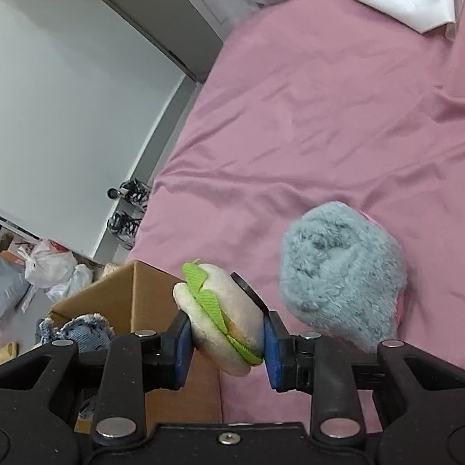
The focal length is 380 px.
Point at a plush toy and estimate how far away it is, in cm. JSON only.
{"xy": [225, 321], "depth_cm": 12.0}
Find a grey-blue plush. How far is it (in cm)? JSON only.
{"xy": [342, 266], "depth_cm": 20.5}
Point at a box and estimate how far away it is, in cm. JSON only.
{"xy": [135, 296], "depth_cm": 27.3}
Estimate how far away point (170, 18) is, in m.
1.313
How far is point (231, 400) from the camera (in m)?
0.286
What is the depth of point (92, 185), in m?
1.377
